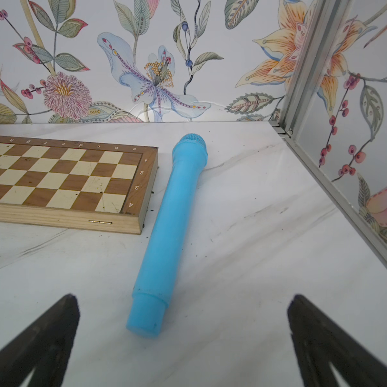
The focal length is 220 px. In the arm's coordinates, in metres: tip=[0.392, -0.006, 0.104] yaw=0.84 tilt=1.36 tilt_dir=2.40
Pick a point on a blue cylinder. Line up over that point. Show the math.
Blue cylinder: at (170, 228)
Spot straight below the gripper: (179, 372)
Gap right in the picture ~ -0.011 m
Gap up in the picture ~ 0.091 m
Picture right, in the arm's axes = (cos(yaw), sin(yaw)) = (cos(0.84), sin(0.84)) = (0.667, 0.745)
Picture up, in the arm's axes = (-sin(yaw), cos(yaw)) = (-0.745, 0.667)
Move = gap right * picture right + gap up * picture up = -0.011 * (0.667, 0.745) + 0.091 * (-0.745, 0.667) = (-0.075, 0.053) m
Target = tip + move = (0.392, -0.006) + (-0.075, 0.053) = (0.317, 0.047) m
Distance to move = sqrt((-0.075)**2 + 0.053**2) = 0.092 m
Already lined up (within 0.02 m)? 0.092 >= 0.02, so no
